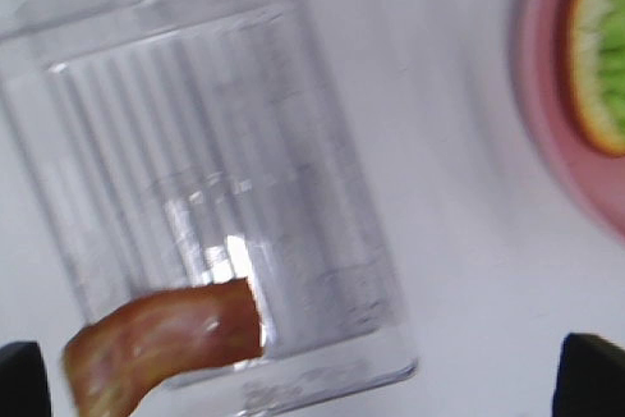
the bacon strip from gripper fingertips (mm)	204
